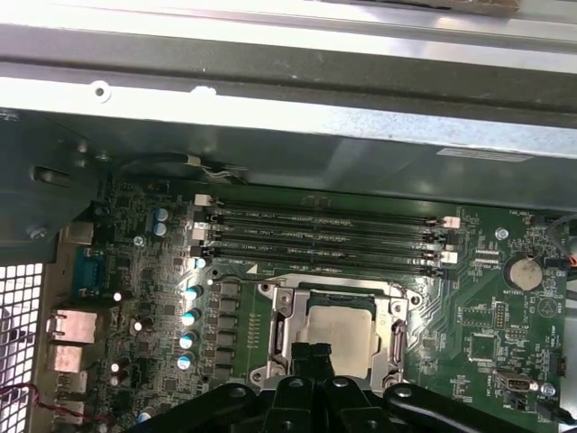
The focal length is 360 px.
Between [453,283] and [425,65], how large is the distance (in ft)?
0.594

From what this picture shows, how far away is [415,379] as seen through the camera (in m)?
0.221

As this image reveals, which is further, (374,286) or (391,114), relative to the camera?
(374,286)

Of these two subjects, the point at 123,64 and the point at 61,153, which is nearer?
the point at 123,64

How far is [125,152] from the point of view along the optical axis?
17.1cm

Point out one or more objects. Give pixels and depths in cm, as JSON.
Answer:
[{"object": "case wall", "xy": [271, 90], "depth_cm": 7.8}]

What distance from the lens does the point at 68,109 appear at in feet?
0.257

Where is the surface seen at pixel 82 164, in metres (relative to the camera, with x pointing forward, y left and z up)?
(0.165, 0.095, 0.026)

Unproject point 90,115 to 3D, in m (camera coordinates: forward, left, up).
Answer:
(0.079, 0.043, 0.023)

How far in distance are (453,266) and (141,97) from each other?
193 millimetres

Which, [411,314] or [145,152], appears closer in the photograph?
[145,152]

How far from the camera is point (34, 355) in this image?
18.6 centimetres

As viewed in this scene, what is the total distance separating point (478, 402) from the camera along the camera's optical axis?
0.221 meters

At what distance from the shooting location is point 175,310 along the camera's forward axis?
0.732 ft

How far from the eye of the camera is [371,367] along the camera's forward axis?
0.215 m

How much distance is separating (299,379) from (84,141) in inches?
5.13

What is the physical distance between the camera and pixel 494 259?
0.738ft

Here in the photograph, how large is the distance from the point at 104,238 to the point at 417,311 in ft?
0.661
